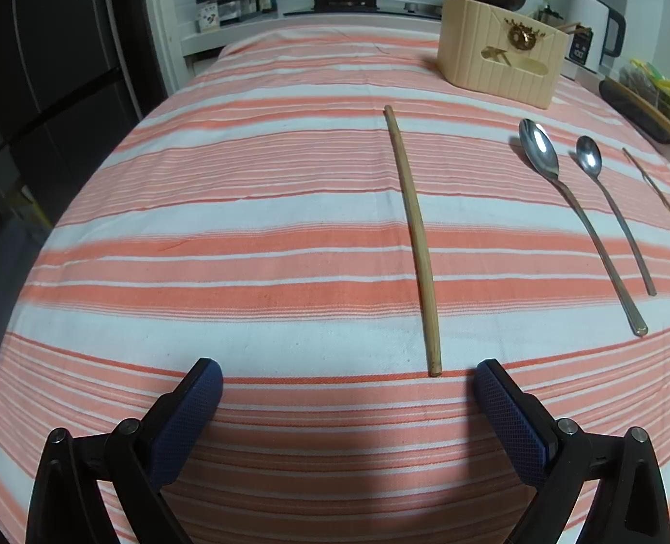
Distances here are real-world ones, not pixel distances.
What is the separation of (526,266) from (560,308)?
3.0 cm

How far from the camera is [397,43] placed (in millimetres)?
453

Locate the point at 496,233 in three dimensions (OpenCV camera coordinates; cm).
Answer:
(9.1, -2.2, 15.0)

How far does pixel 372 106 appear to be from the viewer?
9.78 inches

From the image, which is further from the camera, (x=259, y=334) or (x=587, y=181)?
(x=587, y=181)

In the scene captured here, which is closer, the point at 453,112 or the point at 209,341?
the point at 209,341

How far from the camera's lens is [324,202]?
0.17m

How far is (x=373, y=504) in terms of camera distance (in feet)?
0.26

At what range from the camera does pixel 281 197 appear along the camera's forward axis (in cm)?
17.2

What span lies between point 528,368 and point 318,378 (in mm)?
89

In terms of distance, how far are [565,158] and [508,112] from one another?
0.303 feet

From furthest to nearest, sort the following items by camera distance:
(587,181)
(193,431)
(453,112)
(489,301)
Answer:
(453,112) > (587,181) > (489,301) > (193,431)

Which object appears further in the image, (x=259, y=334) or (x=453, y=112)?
(x=453, y=112)

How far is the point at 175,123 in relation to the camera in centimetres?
25.5

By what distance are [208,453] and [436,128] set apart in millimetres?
267

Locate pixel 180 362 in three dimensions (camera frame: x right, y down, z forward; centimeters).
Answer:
(-6.7, 3.8, 11.3)

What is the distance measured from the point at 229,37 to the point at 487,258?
29.20 inches

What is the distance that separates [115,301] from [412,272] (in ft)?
0.52

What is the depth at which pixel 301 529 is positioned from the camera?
0.07 meters

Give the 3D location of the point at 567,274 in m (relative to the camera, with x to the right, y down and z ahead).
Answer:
(0.131, 0.000, 0.132)

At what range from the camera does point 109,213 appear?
0.18 meters

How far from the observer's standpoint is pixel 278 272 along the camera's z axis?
0.457ft

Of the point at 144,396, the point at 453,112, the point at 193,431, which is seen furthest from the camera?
the point at 453,112
